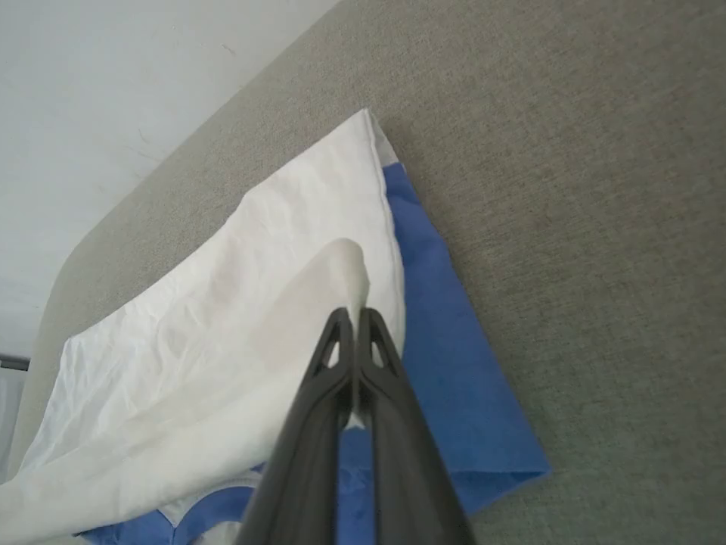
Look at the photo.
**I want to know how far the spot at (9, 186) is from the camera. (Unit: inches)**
25.1 inches

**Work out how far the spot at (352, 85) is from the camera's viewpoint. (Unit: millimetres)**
249 millimetres

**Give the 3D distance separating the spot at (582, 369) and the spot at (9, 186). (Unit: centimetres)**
89.6 centimetres

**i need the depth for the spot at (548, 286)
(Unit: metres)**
0.138 metres

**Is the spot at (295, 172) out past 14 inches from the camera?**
No

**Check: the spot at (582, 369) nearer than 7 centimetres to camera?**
No

